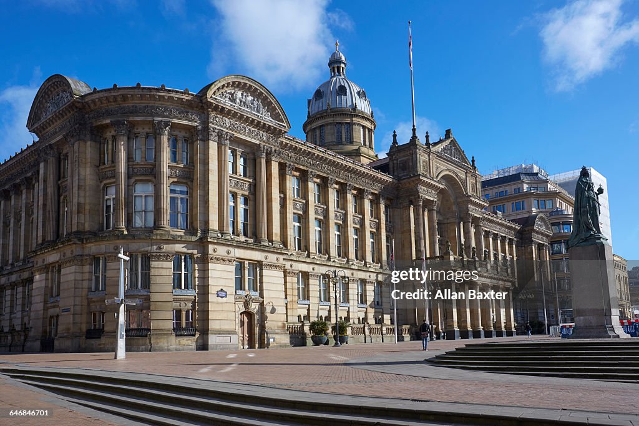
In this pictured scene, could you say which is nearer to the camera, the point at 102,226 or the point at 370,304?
the point at 102,226

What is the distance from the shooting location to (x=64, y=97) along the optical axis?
4709 cm

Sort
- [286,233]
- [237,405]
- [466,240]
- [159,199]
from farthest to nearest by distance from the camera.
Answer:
1. [466,240]
2. [286,233]
3. [159,199]
4. [237,405]

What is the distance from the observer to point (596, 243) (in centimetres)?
2862

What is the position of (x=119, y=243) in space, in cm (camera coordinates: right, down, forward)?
(-1410, 213, 4200)

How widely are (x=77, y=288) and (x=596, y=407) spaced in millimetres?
38234

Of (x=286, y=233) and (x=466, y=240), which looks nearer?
(x=286, y=233)

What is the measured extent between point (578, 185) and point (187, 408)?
77.9ft

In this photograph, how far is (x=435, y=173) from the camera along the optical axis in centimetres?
7175

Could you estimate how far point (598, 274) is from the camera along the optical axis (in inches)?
1109

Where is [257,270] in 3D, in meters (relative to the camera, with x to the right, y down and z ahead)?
(-4.95, 4.56, 47.53)

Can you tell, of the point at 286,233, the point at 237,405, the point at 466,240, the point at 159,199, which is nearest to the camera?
the point at 237,405

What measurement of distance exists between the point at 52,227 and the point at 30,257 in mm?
4079

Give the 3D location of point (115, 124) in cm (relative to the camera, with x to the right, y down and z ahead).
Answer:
(-1494, -648, 4369)

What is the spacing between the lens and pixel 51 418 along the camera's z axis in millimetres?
13820

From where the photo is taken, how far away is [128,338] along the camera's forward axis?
40.1 metres

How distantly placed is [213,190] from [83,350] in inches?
569

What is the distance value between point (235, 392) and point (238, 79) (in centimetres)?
3670

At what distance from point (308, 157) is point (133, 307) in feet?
78.1

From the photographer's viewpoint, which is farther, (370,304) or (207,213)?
(370,304)

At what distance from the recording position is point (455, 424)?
11.3 m

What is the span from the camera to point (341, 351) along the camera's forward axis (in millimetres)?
36844

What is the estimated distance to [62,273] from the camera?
44.5 metres
